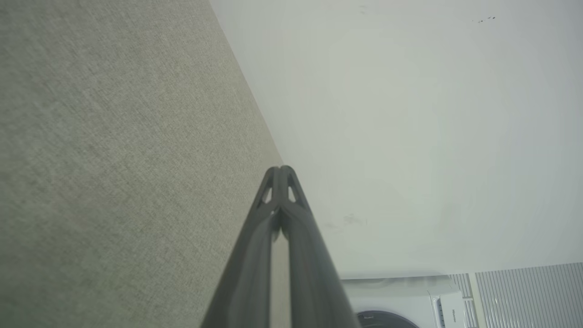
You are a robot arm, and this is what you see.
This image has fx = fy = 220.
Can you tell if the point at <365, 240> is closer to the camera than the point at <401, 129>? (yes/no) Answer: no
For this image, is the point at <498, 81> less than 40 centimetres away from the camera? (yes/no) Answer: no
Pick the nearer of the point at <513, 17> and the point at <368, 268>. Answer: the point at <513, 17>
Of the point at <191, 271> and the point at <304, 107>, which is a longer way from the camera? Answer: the point at <304, 107>
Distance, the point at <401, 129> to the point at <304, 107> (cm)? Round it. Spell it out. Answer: thirty centimetres
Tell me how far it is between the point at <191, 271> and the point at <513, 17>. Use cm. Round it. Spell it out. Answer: seventy-seven centimetres
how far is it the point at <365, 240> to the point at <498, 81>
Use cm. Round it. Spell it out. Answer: seventy-five centimetres
